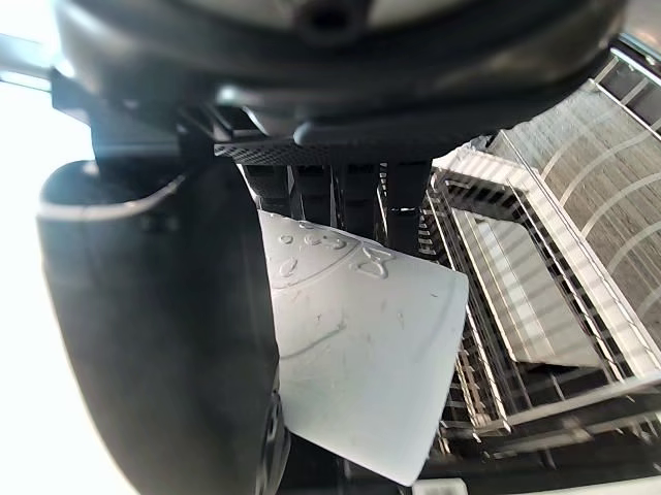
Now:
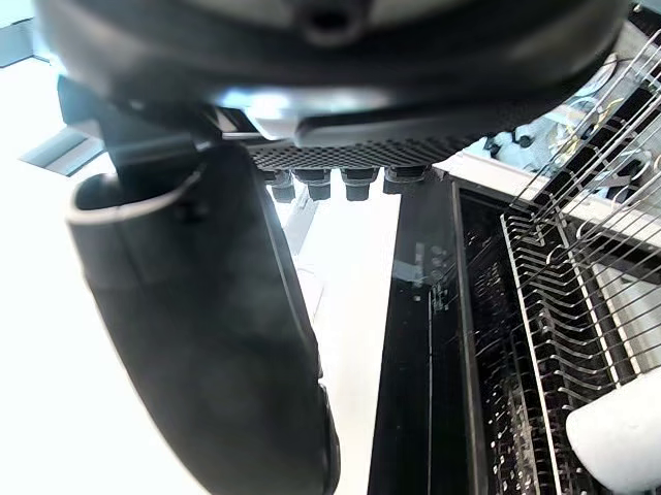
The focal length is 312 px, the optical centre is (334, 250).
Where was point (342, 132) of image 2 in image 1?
on the gripper
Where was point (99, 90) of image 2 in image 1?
on the gripper
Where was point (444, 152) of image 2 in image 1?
on the gripper
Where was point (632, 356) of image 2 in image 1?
[485, 289]
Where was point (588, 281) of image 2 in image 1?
[448, 227]
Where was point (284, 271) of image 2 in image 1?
moved
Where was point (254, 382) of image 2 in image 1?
on the gripper
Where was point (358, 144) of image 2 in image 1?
on the gripper
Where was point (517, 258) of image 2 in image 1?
[387, 215]
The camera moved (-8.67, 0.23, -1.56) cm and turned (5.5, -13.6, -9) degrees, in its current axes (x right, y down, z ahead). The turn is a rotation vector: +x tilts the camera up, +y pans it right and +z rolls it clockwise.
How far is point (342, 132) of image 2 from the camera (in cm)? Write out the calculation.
Same point in image 1: it moves with the camera, so can't triangulate
Depth ≈ 6.2 cm
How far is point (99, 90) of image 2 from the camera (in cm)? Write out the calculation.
Same point in image 1: it moves with the camera, so can't triangulate
Depth ≈ 4.8 cm
